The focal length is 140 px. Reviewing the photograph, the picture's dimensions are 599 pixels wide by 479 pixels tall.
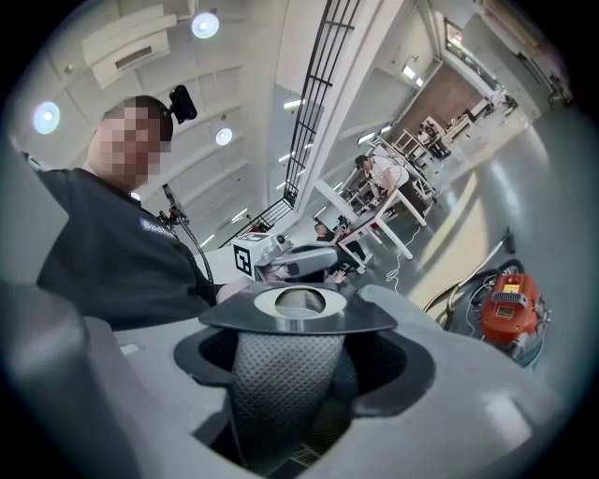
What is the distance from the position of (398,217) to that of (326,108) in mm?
2941

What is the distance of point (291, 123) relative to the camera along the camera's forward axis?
5022 millimetres

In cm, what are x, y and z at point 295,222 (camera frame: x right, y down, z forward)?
(-29.8, -86.7, 644.9)

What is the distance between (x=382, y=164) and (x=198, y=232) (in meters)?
8.204

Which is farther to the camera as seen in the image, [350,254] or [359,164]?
[350,254]

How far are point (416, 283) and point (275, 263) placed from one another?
1571 mm

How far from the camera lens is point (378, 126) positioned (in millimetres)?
4137

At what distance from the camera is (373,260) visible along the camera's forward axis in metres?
2.491

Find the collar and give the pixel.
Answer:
(295,309)

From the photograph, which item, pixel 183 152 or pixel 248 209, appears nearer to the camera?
pixel 183 152

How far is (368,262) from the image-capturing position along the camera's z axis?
264.0cm

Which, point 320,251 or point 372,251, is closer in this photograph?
point 320,251

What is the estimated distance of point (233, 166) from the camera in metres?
5.473

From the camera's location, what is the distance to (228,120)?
3670 mm

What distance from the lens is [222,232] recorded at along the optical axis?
7815 mm

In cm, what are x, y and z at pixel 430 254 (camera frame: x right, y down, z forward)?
(142.9, 15.2, 125.7)

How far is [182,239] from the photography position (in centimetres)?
581.2

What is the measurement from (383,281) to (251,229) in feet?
18.221
